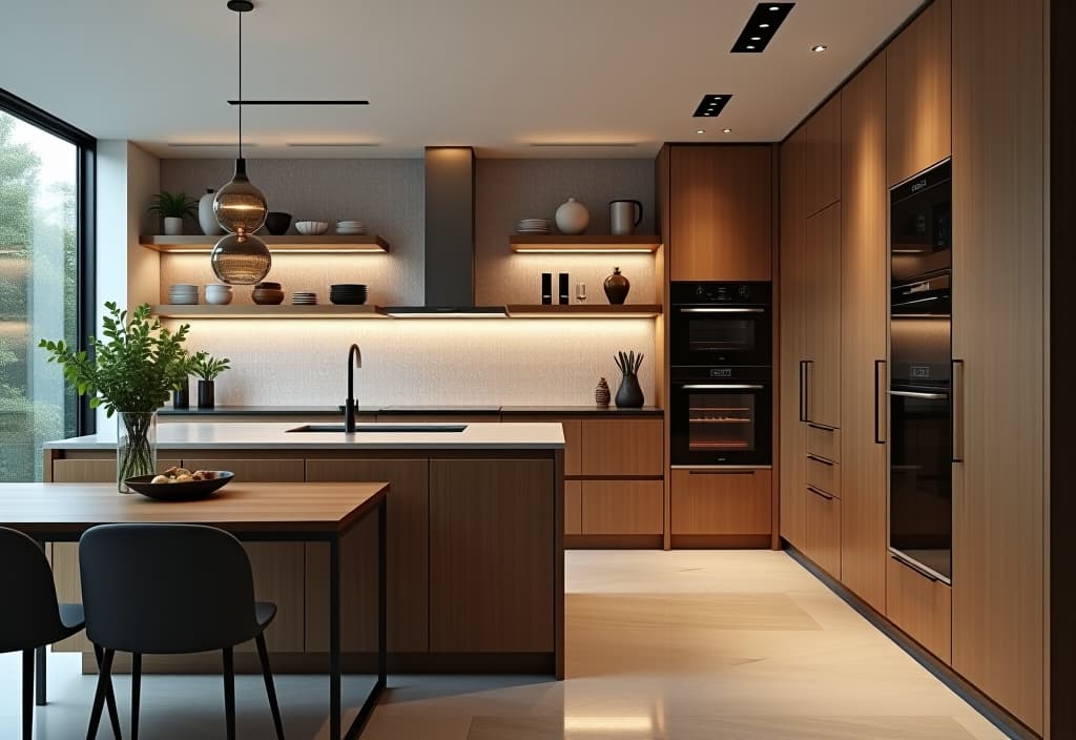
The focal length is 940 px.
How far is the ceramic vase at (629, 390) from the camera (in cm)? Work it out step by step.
Opposite edges: (629, 372), (629, 409)
True size ≈ 24.5 cm
Size in pixels = 409 - 372 = 37 px
Depth = focal length × true size / size in pixels = 940 × 24.5 / 37 = 622.4 cm
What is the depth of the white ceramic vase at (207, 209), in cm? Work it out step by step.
Opposite edges: (207, 188), (216, 236)
True size ≈ 31.1 cm
Size in pixels = √((216 - 207)² + (236 - 188)²) = 49 px
Depth = focal length × true size / size in pixels = 940 × 31.1 / 49 = 596.6 cm
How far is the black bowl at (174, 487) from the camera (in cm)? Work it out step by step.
Opposite edges: (125, 484), (234, 476)
True size ≈ 34.8 cm
Size in pixels = √((234 - 125)² + (484 - 476)²) = 109 px
Depth = focal length × true size / size in pixels = 940 × 34.8 / 109 = 300.1 cm
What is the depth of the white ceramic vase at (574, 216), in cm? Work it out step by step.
Opposite edges: (572, 197), (572, 234)
True size ≈ 24.4 cm
Size in pixels = 234 - 197 = 37 px
Depth = focal length × true size / size in pixels = 940 × 24.4 / 37 = 619.9 cm
